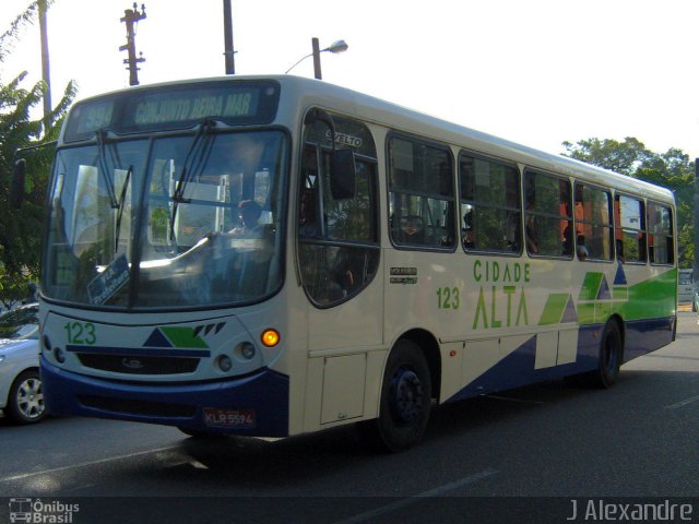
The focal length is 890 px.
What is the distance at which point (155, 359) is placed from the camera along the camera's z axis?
21.6 ft

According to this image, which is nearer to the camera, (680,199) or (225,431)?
(225,431)

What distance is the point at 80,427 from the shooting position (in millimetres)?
9844

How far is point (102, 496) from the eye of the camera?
252 inches

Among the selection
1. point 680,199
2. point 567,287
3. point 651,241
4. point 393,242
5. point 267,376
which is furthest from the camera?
point 680,199

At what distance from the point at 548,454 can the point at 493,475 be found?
1.05 metres

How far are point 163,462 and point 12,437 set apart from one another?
2.51 meters

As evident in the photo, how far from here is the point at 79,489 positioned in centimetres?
662

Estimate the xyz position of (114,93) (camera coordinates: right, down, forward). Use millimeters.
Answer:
(-1953, -1400, 7395)

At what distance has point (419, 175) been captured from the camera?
27.1 feet

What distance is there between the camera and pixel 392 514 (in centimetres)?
585

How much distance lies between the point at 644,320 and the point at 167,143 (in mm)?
9436

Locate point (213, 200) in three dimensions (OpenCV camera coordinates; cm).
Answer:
(-100, -45, 657)

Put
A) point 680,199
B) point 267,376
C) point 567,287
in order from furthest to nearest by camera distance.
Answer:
point 680,199 → point 567,287 → point 267,376

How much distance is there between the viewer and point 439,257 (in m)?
8.41

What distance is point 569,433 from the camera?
8922 millimetres

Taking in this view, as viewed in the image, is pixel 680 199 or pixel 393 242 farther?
pixel 680 199

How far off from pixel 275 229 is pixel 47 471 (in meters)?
2.89

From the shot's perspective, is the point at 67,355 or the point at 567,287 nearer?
the point at 67,355

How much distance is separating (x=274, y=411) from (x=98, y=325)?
1594 mm

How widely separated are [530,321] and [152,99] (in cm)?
508

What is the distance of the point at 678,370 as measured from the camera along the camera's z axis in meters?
14.6

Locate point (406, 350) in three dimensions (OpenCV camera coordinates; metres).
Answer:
(0.51, 0.79, 7.88)
